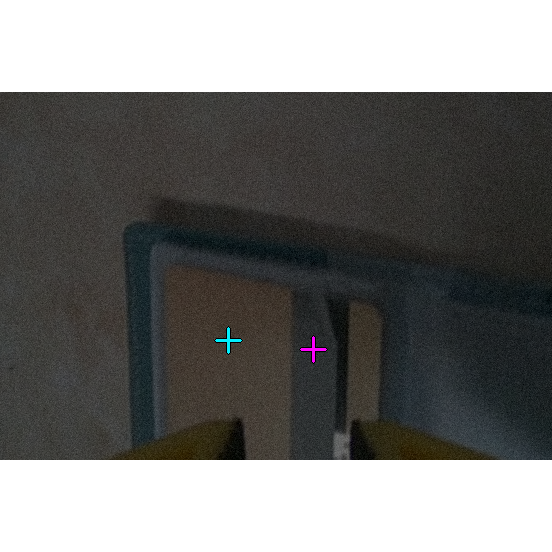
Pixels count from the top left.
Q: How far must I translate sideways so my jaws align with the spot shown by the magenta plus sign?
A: Roughly 3 mm right for the spot shown by the magenta plus sign.
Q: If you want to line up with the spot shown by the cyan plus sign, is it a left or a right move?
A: Easy: left.
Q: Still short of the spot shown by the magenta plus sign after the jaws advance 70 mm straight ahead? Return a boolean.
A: false
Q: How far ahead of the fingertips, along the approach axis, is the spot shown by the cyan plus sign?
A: Approximately 44 mm.
